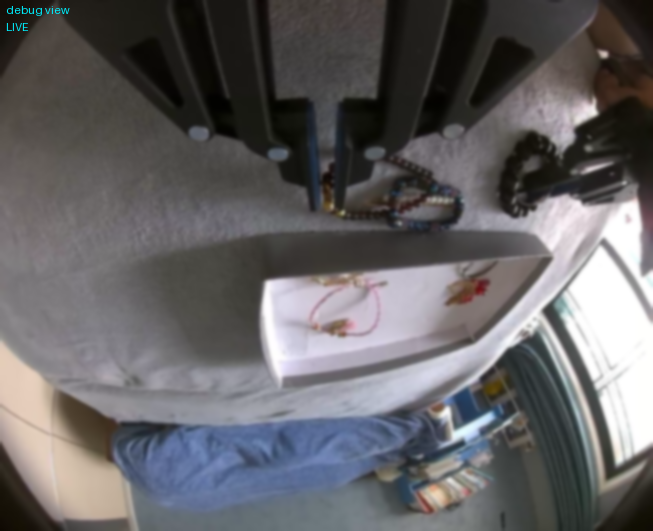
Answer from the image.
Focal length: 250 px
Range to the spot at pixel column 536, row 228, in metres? 0.213 m
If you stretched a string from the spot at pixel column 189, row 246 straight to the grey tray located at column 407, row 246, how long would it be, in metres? 0.141 m
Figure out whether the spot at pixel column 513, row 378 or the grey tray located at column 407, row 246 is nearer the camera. the grey tray located at column 407, row 246
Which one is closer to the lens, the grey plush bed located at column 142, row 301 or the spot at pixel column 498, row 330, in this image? the grey plush bed located at column 142, row 301
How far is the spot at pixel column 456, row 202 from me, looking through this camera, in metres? 0.160 m
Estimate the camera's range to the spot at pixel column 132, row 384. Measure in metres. 0.295 m
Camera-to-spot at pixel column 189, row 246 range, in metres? 0.142 m
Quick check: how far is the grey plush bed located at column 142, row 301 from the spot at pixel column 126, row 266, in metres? 0.042 m
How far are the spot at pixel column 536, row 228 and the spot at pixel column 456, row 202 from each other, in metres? 0.156 m
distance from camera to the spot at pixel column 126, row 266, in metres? 0.138 m
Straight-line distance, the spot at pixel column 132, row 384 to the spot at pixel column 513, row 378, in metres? 2.372 m
